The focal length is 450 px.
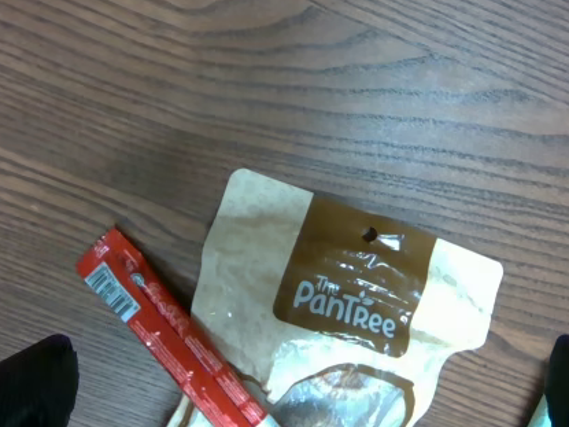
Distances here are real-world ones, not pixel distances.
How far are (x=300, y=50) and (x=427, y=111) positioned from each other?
0.072 m

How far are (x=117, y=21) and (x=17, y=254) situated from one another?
134mm

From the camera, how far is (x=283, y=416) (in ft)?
0.769

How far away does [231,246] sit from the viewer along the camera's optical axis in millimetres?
226

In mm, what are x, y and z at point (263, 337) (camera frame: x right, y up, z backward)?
(-10, -61, -223)

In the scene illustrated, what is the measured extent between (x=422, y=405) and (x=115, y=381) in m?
0.172

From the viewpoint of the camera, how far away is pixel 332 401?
0.230 meters

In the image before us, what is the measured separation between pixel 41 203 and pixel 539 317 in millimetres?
278

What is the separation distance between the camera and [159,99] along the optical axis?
22.7cm

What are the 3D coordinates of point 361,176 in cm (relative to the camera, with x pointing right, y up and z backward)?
(4.0, 1.9, -23.2)

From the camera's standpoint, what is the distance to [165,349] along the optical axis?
0.232m

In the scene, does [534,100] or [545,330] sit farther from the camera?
[545,330]

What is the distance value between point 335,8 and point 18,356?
0.198m

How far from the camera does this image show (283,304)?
220 millimetres

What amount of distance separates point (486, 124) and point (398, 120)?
46mm

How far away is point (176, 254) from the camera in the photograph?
24.2cm

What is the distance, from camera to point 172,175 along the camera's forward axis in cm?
23.4

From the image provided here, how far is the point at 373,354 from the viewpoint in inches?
8.63

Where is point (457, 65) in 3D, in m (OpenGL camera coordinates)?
(0.088, 0.075, -0.220)

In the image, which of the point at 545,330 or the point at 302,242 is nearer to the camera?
the point at 302,242

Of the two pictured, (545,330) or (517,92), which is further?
(545,330)
